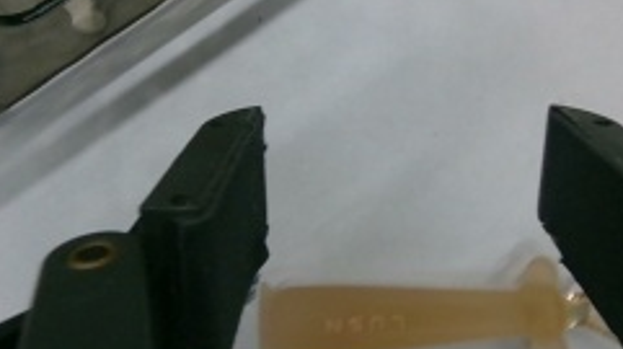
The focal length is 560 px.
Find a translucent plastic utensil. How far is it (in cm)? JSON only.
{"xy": [321, 321], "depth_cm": 14.7}
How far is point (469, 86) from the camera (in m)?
0.170
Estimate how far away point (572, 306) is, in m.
0.153
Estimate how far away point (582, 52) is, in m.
0.174
